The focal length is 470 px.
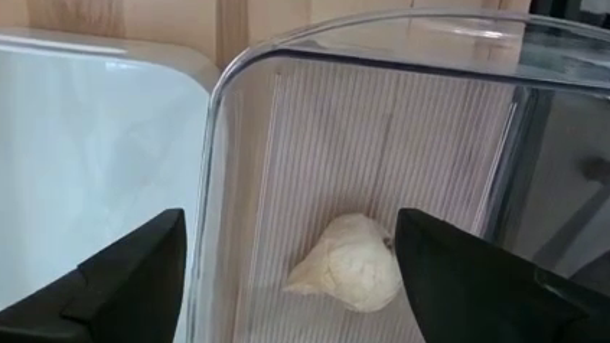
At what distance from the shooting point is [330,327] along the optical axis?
29.2 centimetres

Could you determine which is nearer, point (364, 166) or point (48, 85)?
point (48, 85)

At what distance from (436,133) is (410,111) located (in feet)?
0.059

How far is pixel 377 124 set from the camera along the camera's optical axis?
0.789 ft

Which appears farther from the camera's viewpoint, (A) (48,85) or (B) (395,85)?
(B) (395,85)

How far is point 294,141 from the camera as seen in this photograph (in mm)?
241

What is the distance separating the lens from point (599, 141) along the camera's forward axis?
0.251m

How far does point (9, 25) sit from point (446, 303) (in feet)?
0.744

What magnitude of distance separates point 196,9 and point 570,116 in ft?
0.621

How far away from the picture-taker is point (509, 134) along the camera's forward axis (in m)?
0.247

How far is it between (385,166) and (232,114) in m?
0.084

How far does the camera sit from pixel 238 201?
25.2 centimetres

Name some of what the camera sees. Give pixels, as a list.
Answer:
- clear tray (388, 219)

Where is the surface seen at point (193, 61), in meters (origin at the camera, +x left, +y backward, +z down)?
(0.049, -0.199, -0.048)

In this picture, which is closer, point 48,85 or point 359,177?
point 48,85

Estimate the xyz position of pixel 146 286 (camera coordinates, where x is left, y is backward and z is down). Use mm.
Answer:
(27, -76, 19)

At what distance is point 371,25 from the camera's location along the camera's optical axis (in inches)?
8.73

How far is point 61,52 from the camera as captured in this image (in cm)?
13.7
